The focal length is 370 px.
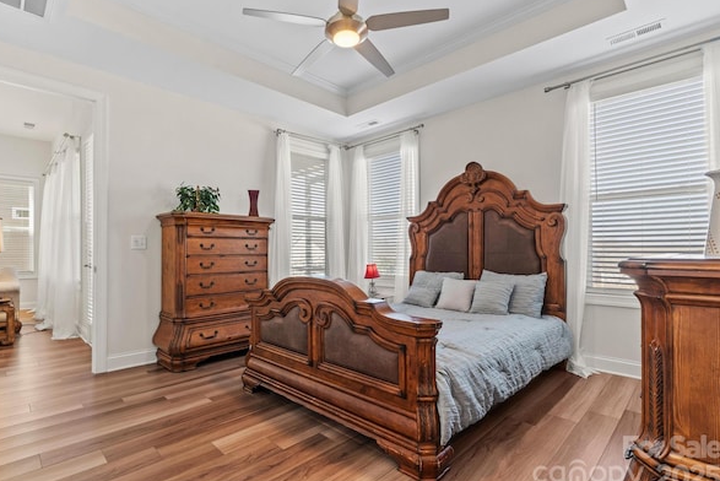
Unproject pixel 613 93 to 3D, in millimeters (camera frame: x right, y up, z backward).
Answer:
(2204, 1271, -3250)

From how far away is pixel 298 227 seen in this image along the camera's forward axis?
5035mm

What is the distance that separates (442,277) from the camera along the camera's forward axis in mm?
3924

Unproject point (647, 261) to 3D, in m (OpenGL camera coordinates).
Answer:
(0.91, -0.07, -1.17)

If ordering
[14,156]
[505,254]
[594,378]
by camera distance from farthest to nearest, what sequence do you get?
[14,156] → [505,254] → [594,378]

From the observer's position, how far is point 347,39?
7.86 ft

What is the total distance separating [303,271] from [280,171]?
1.40 m

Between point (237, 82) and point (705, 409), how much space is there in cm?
392

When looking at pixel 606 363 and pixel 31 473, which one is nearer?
pixel 31 473

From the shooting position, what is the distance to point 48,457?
77.3 inches

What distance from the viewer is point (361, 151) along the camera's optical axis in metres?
5.24

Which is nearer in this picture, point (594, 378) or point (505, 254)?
point (594, 378)

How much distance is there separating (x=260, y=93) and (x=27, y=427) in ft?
10.8

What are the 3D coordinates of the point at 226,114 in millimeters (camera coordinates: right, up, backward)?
(-1542, 1446, -4267)

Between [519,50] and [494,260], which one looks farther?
[494,260]

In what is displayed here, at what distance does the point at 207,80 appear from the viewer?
3.56 meters

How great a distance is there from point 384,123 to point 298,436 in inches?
149

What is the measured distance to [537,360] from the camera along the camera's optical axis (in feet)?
8.85

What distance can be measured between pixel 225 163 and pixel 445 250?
2709mm

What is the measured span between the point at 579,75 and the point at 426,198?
6.33 ft

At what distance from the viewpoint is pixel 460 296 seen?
11.4 feet

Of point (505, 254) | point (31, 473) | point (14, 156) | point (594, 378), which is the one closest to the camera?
point (31, 473)

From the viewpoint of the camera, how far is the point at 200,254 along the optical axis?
11.5 ft
